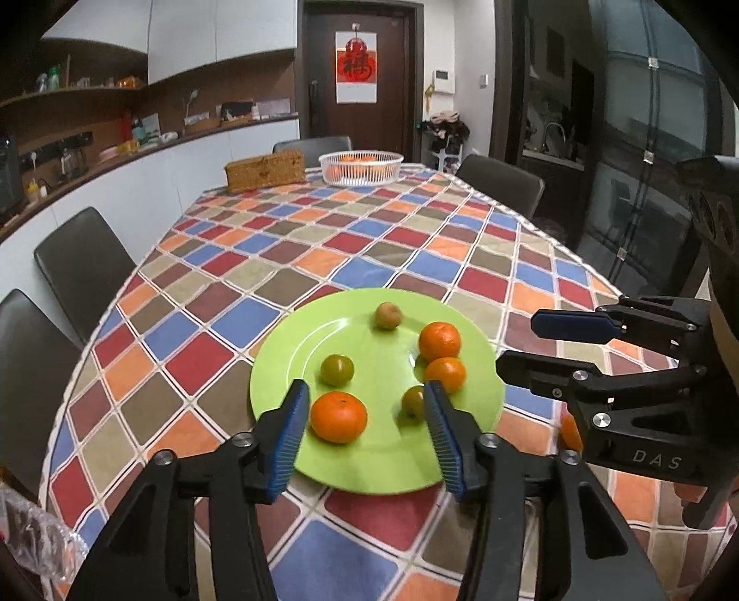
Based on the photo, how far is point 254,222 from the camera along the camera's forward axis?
21.91 inches

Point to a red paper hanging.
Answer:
(355, 67)

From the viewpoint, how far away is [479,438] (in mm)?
79

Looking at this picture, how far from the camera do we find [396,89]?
1801 millimetres

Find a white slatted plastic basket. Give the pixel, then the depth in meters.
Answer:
(361,166), 0.734 meters

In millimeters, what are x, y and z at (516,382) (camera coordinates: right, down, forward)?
(74, 33, 123)

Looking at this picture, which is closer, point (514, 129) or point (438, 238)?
point (438, 238)

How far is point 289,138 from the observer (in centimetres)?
154.4

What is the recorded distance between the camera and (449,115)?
171.5cm

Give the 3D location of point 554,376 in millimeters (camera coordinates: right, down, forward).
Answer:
(82, 27, 103)

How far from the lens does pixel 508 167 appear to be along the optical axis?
0.653 metres

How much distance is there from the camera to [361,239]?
0.471 meters

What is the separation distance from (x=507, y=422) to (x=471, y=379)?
5.1cm

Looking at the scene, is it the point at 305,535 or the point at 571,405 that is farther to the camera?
the point at 305,535

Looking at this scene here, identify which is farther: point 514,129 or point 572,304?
point 514,129

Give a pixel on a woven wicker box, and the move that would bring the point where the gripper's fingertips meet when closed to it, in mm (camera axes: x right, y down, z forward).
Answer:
(264,170), offset (-313, -475, 624)

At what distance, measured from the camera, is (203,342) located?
284mm

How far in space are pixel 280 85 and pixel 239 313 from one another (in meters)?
2.017

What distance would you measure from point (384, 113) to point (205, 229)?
2.073 meters

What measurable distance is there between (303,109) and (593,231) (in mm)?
2024
